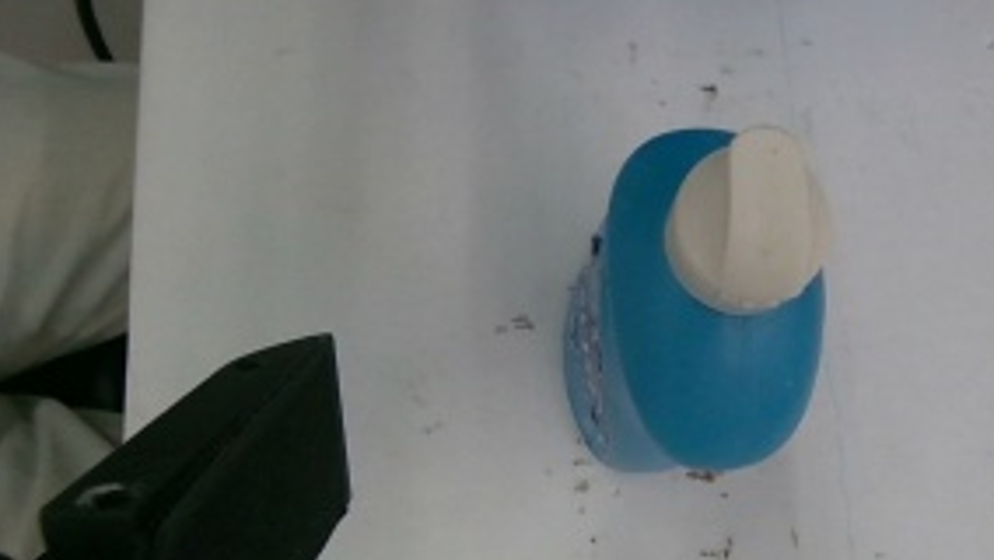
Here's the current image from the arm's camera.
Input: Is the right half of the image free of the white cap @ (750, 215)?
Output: no
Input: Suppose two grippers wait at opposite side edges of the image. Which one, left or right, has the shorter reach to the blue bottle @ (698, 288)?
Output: right
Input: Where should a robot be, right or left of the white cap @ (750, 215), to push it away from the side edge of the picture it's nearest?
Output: right
